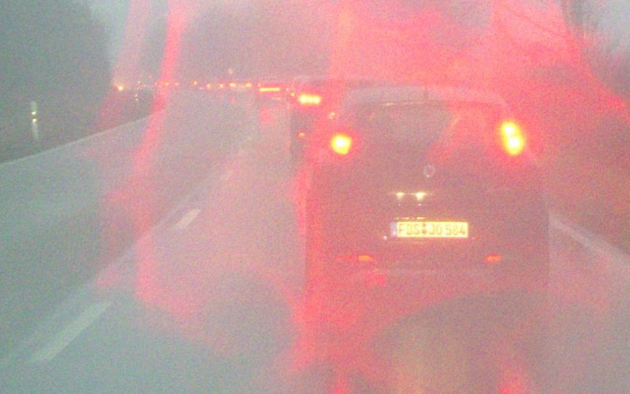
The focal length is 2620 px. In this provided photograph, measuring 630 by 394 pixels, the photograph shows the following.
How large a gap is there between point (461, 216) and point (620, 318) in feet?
3.94

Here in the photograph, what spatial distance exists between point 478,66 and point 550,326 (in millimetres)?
1711

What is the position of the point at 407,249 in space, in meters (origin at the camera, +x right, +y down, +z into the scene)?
(0.59, 0.33, 16.76)

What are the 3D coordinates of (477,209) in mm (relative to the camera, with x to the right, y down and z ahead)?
(1042, 78, 16758)

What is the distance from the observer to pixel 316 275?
1670 cm

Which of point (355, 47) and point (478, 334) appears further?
point (355, 47)

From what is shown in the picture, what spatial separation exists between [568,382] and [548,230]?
97 cm

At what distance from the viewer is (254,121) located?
1715 inches

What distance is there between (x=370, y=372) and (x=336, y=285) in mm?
595

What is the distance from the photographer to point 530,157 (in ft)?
55.5

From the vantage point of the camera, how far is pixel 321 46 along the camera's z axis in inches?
1709

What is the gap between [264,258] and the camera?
1675 centimetres

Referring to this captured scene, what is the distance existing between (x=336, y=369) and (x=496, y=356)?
3.41 feet

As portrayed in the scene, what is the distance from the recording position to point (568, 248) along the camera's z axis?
1665 cm

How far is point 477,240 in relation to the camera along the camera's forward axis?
16746 millimetres

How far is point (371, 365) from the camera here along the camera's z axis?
16747mm

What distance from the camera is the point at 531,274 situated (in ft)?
55.1

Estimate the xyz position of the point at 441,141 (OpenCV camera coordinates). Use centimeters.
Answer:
(82, -36, 1687)

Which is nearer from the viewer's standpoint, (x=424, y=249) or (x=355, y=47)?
(x=424, y=249)

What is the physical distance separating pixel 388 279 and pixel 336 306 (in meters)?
0.37

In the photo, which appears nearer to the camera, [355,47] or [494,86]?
[494,86]
